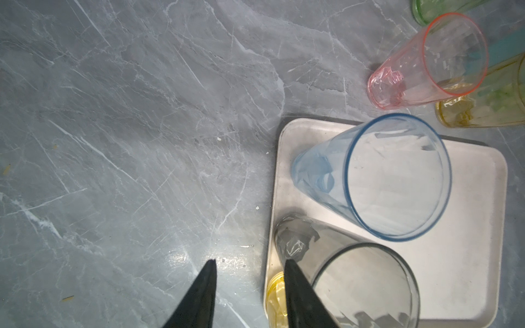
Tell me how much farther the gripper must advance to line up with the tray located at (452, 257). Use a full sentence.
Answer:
Along where the gripper points, the separation between its tips and the tray located at (452, 257) is 14cm.
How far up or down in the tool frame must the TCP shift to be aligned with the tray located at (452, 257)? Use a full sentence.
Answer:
The gripper's vertical error to the tray located at (452, 257), expressed in its own frame, is 17cm down.
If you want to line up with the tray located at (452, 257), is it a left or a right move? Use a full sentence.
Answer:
In the photo, the tray located at (452, 257) is found to the right of the gripper.
